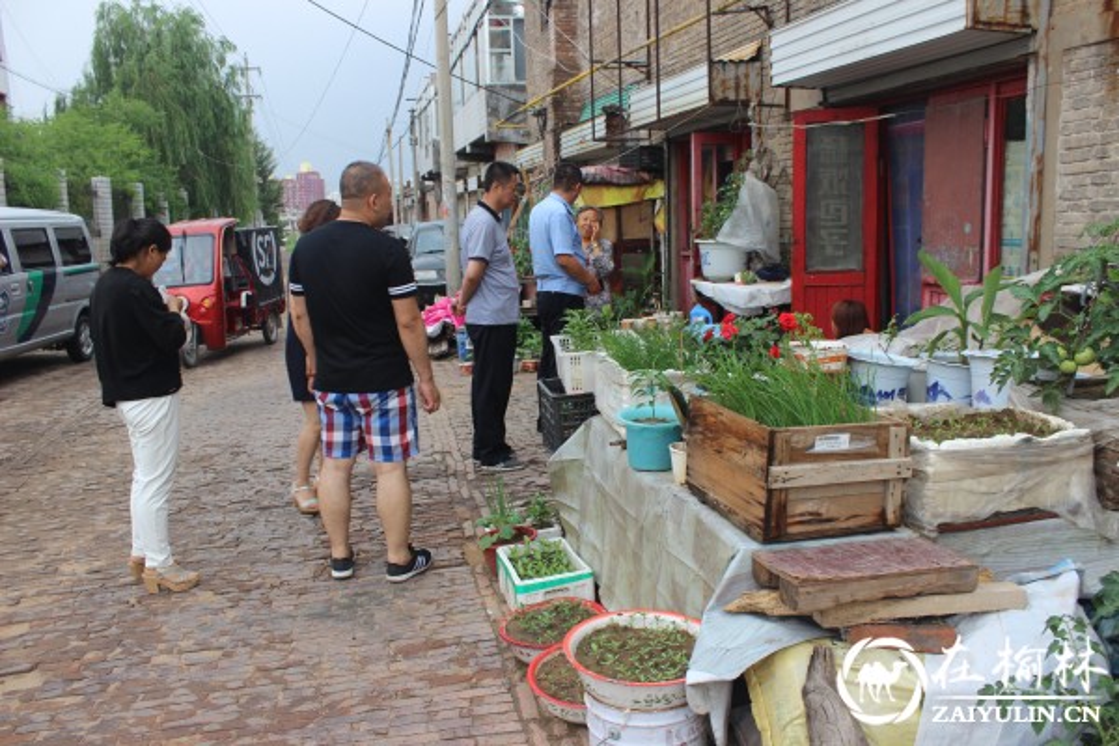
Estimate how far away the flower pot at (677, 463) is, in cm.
361.3
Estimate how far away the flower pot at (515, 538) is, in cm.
480.5
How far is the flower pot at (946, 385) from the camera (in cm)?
399.0
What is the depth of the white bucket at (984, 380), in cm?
372.1
